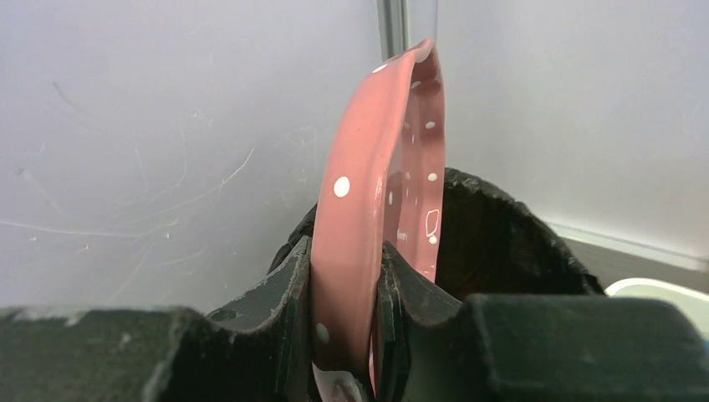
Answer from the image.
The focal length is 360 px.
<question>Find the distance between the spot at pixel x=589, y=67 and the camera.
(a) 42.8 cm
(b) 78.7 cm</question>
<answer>(a)</answer>
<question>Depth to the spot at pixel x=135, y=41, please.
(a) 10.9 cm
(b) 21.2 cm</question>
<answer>(b)</answer>
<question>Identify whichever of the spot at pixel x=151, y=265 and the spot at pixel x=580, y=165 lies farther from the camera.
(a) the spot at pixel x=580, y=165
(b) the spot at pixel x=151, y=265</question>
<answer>(a)</answer>
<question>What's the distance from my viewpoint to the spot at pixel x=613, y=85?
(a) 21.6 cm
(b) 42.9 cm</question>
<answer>(b)</answer>
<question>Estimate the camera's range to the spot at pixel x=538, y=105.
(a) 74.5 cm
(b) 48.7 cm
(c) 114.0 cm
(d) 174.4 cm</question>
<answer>(b)</answer>
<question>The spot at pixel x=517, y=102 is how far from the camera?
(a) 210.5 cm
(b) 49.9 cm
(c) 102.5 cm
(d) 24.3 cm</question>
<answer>(b)</answer>
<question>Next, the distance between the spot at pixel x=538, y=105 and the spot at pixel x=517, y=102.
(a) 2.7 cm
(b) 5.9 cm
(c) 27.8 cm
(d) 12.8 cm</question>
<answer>(a)</answer>
